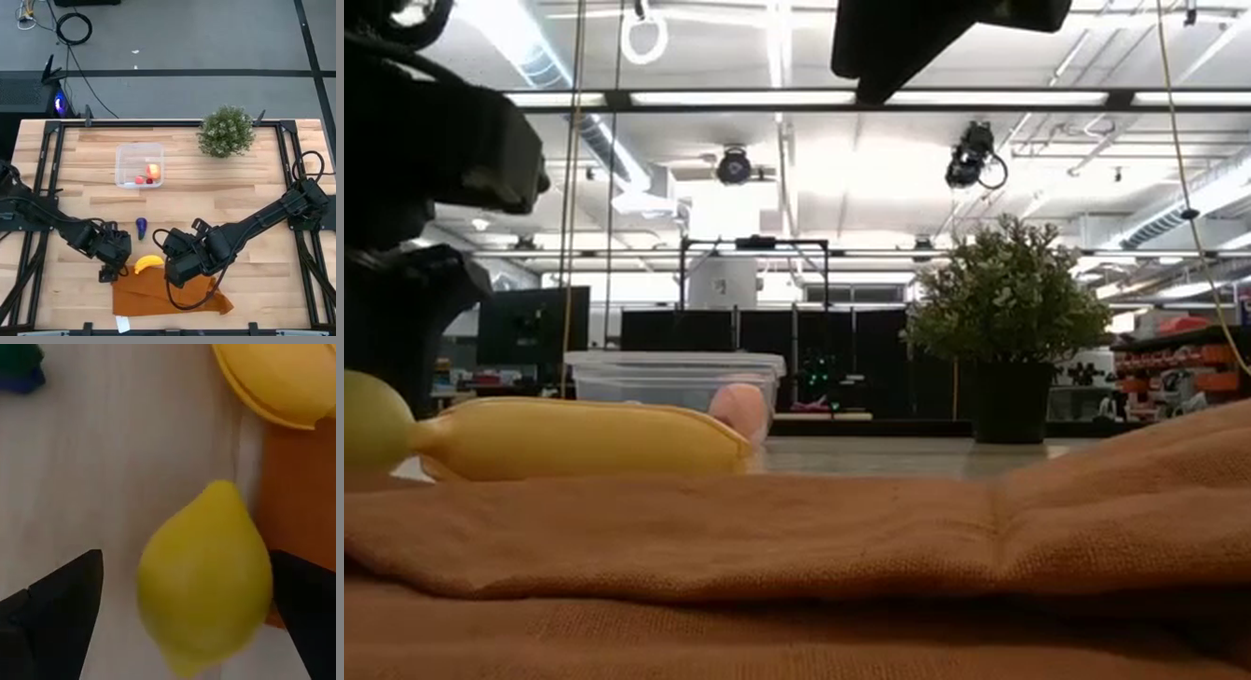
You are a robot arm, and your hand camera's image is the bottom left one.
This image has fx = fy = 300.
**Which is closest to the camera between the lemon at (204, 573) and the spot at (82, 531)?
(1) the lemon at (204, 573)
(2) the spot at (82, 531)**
1

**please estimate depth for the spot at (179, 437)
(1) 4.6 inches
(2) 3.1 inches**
1

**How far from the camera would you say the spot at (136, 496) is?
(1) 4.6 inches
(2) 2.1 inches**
1

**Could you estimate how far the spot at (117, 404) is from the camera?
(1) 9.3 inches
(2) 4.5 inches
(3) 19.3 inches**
2

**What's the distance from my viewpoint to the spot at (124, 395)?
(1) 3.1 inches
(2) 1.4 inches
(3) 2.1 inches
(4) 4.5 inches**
4

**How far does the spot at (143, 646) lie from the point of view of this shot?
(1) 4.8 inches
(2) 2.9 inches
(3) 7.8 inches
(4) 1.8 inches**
1

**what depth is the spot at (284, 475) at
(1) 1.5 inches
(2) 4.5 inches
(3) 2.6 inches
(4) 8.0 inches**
2

